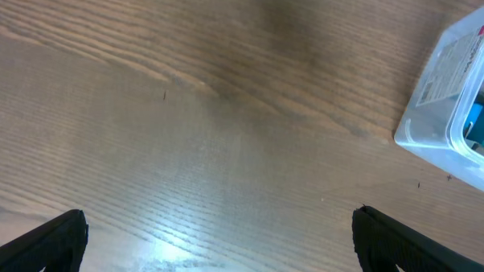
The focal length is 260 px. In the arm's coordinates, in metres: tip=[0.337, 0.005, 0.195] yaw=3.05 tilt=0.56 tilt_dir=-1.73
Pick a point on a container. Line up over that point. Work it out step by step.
Container: pixel (436, 123)
Spot straight below the gripper: (218, 176)
Offset right in the picture ≈ 0.205 m
Offset up in the picture ≈ 0.056 m
Picture right, in the arm's axes = (cos(yaw), sin(yaw)) = (cos(3.05), sin(3.05)) = (-0.996, 0.091)
Picture up, in the arm's axes = (-sin(yaw), cos(yaw)) = (-0.091, -0.996)
Move = offset right × picture right + offset up × picture up = 0.205 × (-0.996, 0.091) + 0.056 × (-0.091, -0.996) = (-0.209, -0.037) m
Target = tip + move = (0.337, 0.005) + (-0.209, -0.037) = (0.128, -0.032) m
Length of the move = √((-0.209)² + (-0.037)²) = 0.212 m
Already lined up (within 0.02 m)? 0.212 ≥ 0.02, so no
